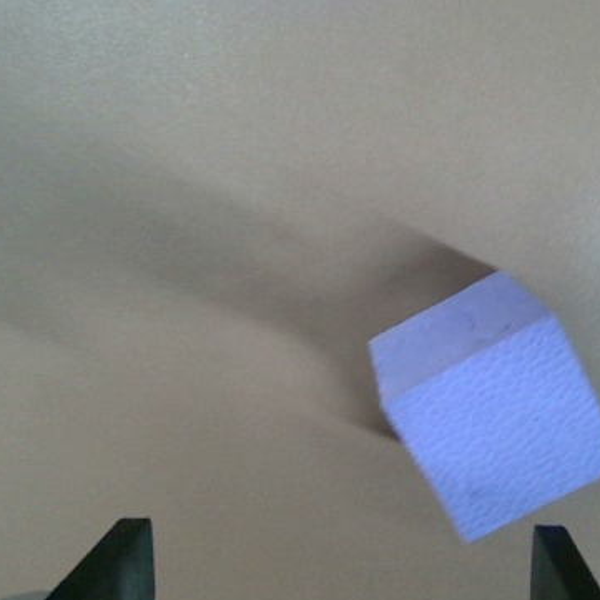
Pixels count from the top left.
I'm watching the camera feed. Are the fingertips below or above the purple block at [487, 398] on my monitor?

below

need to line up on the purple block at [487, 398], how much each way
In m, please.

0.043 right and 0.032 up

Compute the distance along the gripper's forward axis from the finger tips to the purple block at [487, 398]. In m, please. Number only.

0.040

